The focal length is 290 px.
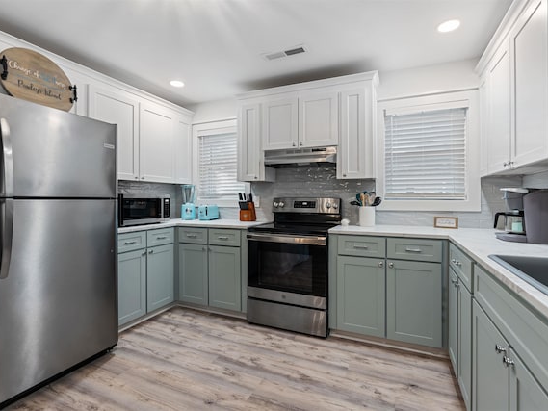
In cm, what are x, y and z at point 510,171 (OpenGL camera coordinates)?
(175, 25, -211)

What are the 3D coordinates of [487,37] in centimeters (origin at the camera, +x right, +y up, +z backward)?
(167, 132, -223)

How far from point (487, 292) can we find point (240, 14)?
220 cm

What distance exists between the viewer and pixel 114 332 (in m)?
2.26

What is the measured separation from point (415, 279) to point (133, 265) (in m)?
2.42

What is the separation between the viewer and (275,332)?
2617 mm

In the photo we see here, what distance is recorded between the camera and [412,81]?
2.79 meters

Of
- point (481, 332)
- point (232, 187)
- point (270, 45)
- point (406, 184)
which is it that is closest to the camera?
point (481, 332)

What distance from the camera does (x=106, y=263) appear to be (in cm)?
219

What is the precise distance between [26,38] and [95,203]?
4.88 ft

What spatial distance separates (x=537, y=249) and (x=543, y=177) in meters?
0.91

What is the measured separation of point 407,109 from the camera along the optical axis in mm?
2810

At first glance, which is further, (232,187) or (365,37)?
(232,187)

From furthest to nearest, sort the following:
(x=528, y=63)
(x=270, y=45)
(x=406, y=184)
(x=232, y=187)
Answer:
(x=232, y=187) → (x=406, y=184) → (x=270, y=45) → (x=528, y=63)

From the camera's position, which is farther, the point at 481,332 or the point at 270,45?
the point at 270,45

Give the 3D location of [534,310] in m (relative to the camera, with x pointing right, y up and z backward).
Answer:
(0.75, -0.30, -0.82)

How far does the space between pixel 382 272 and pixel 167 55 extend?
2631 mm

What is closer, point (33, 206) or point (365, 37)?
point (33, 206)

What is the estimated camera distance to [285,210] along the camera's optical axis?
3232 millimetres

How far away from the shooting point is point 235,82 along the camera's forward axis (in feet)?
10.4

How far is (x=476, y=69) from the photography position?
8.23 ft

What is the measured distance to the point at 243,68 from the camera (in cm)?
286

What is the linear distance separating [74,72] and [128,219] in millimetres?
1326
